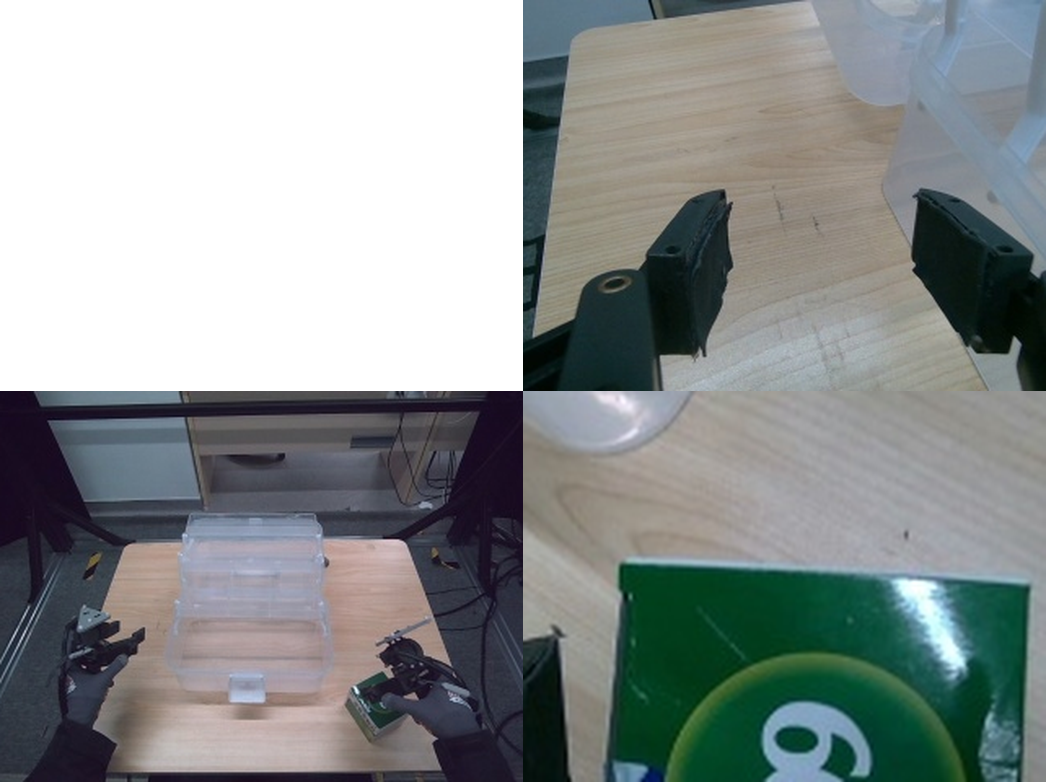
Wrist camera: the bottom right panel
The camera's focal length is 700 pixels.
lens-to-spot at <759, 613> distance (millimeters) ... 124
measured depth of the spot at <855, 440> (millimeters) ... 211
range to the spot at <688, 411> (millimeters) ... 215
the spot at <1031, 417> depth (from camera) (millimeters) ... 211
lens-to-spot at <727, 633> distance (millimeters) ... 124
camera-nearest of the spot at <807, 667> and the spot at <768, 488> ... spot at <807, 667>
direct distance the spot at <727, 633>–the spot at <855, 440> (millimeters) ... 106
